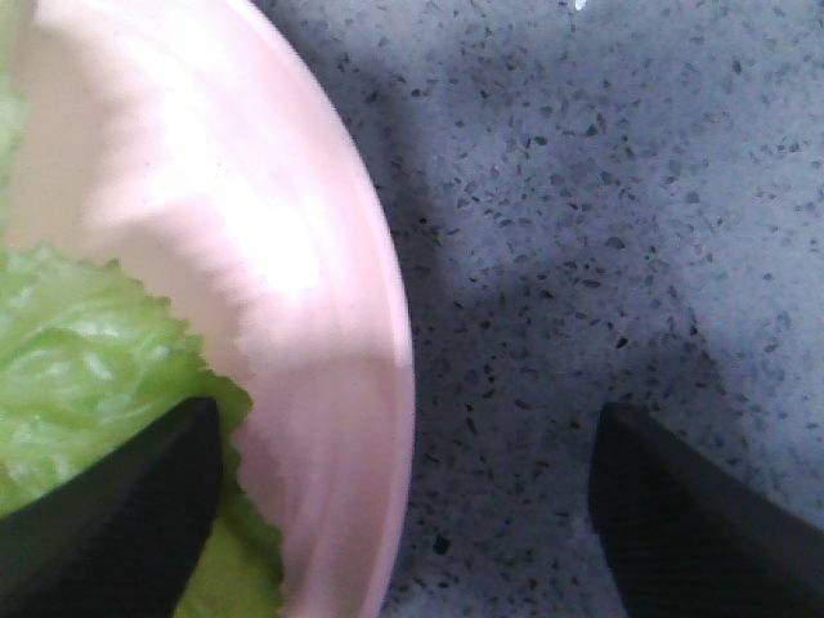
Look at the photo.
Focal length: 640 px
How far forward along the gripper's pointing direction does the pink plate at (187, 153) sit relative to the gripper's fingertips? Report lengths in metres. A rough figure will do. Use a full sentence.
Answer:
Measured along the approach axis, the fingertips are short of the pink plate at (187, 153) by 0.03 metres.
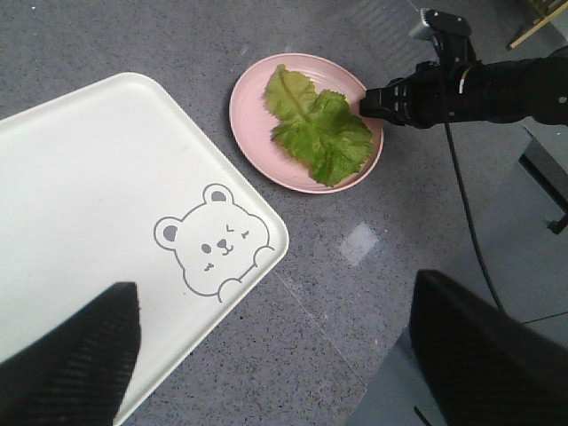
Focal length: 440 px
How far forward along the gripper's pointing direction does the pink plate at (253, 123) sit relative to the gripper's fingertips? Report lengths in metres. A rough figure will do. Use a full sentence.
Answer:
Measured along the approach axis, the fingertips are short of the pink plate at (253, 123) by 0.44 metres.
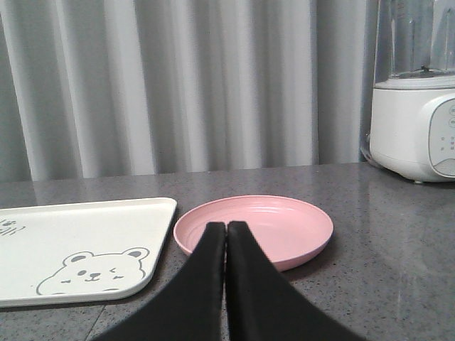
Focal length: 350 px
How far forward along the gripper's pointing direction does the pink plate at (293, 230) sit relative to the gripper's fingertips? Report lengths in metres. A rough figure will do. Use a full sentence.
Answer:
Measured along the approach axis, the fingertips are short of the pink plate at (293, 230) by 0.29 metres.
